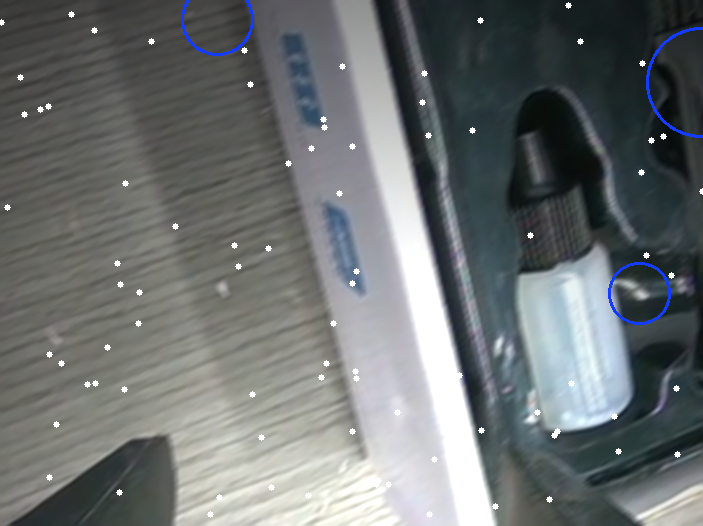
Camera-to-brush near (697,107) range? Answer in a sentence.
Relative to the camera, the brush near (697,107) sits at a depth of 0.175 m.
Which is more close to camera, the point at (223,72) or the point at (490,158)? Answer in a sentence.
In the depth comparison of the point at (223,72) and the point at (490,158), the closer one is the point at (490,158).
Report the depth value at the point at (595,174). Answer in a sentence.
The distance from the camera to the point at (595,174) is 0.170 m.
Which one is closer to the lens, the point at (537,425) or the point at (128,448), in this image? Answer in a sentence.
Depth-wise, of the point at (537,425) and the point at (128,448), the nearer is the point at (128,448).
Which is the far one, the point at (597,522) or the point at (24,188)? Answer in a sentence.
Comparing the point at (597,522) with the point at (24,188), the object at greater depth is the point at (24,188).
